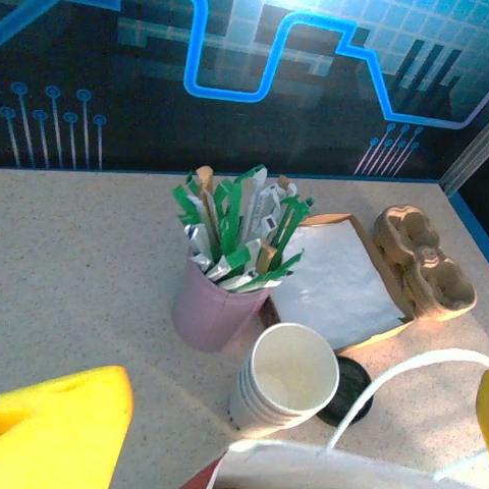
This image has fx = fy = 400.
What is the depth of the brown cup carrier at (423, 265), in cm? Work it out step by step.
Physical size ≈ 21.3 cm
Edges: (389, 208), (454, 316)
Size in pixels = √((454 − 389)² + (316 − 208)²) = 126 px
Depth = focal length × physical size ÷ size in pixels = 400 × 21.3 ÷ 126 = 67.6 cm
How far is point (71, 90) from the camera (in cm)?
52.5
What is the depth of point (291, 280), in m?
0.591
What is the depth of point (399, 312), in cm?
61.6
